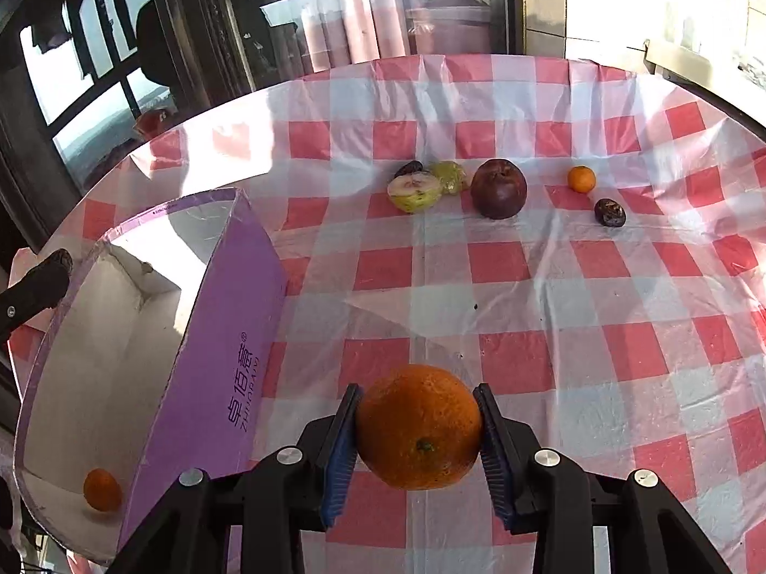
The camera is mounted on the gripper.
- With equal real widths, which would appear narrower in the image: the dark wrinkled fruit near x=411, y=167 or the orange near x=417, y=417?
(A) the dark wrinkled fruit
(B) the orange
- (A)
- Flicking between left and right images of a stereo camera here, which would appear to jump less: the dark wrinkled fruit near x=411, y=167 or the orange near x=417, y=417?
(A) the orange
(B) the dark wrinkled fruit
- (B)
